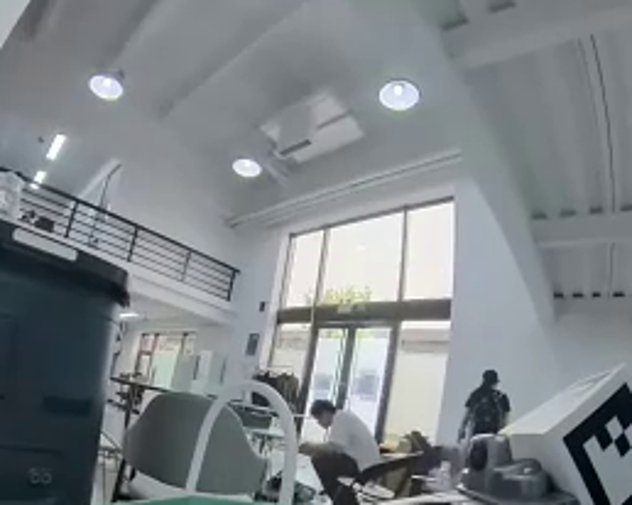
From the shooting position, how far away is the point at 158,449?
833mm

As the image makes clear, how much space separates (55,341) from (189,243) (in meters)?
6.489

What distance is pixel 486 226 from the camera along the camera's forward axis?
522.9 cm

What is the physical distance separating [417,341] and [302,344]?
6.523ft

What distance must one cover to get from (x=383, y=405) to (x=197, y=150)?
5459mm

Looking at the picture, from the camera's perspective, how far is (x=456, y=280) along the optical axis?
520.1 cm

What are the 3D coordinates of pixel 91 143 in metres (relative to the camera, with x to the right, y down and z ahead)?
(-3.566, -2.018, 5.494)

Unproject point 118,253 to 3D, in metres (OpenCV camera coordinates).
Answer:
(-3.274, -0.092, 5.708)

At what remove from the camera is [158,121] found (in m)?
6.204

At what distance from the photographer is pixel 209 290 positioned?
7.007 meters

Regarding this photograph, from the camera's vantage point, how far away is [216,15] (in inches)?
177.06

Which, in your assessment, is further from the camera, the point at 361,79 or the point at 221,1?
the point at 361,79

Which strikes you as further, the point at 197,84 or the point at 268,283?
the point at 268,283

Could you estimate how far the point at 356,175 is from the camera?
6179mm

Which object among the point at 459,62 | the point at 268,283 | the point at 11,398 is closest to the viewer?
the point at 11,398

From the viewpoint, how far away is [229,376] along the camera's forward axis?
21.754 feet

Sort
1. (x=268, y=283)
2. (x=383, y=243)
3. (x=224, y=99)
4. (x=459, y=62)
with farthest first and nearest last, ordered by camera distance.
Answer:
(x=268, y=283) → (x=383, y=243) → (x=224, y=99) → (x=459, y=62)

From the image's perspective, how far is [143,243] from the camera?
6.063 meters

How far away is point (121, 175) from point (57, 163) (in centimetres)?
111.0

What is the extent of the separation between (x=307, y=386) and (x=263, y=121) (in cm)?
441.6

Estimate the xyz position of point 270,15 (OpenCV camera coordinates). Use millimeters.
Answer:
(-398, -2988, 4534)

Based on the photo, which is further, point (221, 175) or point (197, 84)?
point (221, 175)

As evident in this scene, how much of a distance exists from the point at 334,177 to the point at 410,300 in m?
2.306
